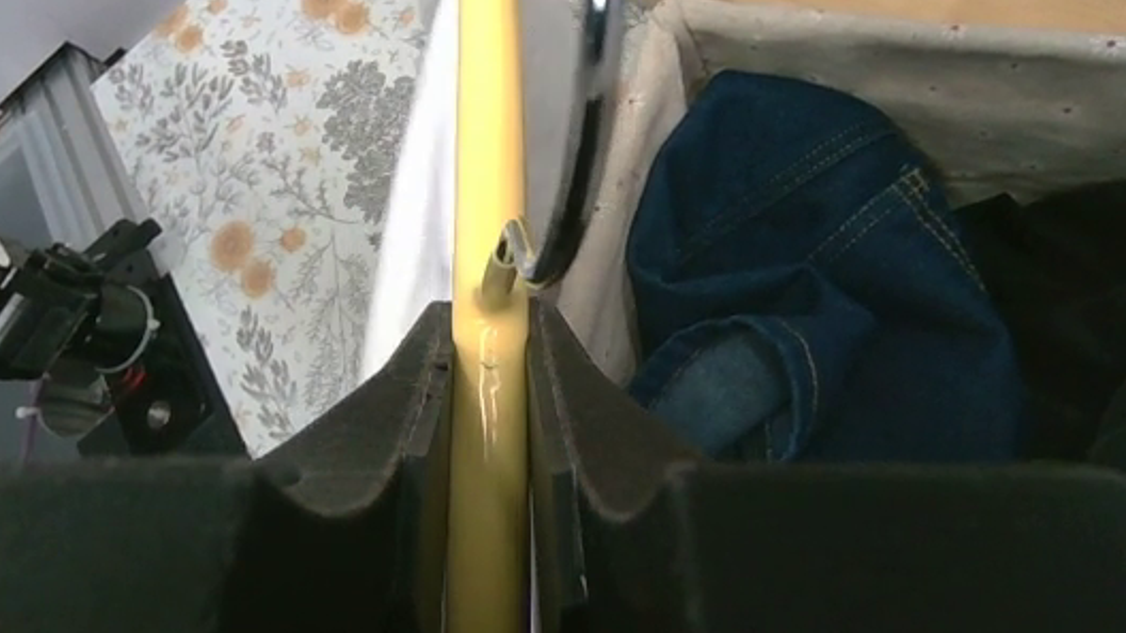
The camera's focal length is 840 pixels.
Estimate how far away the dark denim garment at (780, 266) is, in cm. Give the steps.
True size ≈ 13.6 cm
Edges: (627, 264), (975, 269)
Apparent size = √((975 - 627)² + (269 - 264)²) = 348 px
Depth = focal length · true size / apparent size = 840 · 13.6 / 348 = 32.8 cm
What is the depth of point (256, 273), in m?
0.617
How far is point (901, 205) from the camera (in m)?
0.337
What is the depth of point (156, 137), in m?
0.713
